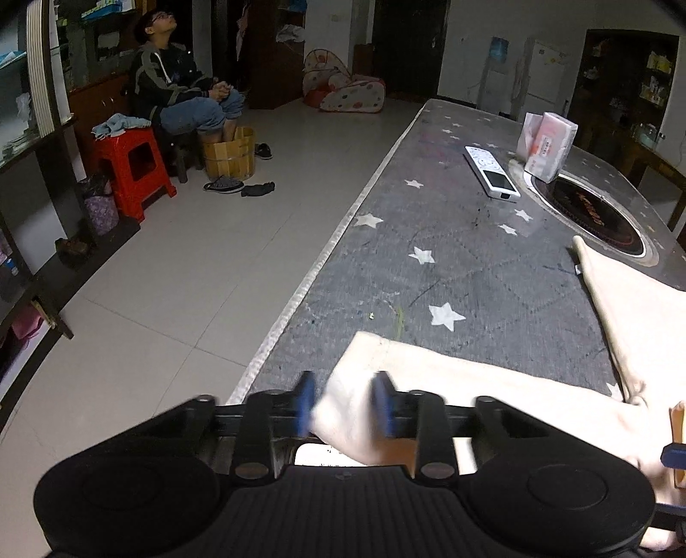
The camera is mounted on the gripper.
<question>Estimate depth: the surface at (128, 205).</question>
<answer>around 51.5 in</answer>
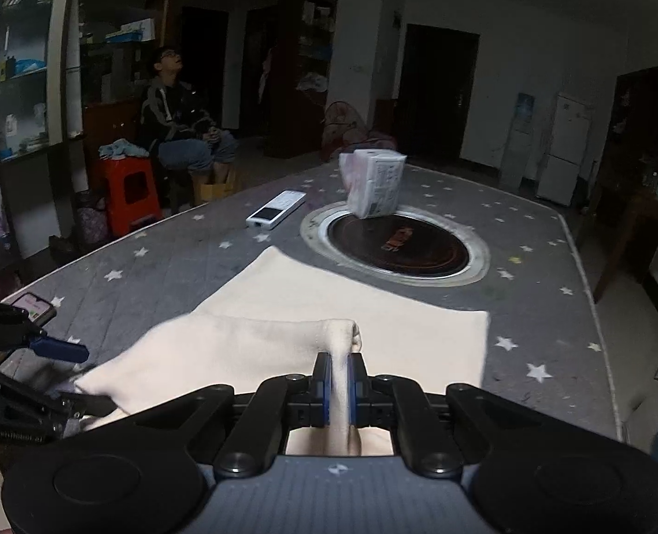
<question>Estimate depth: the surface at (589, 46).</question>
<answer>around 111.3 in</answer>
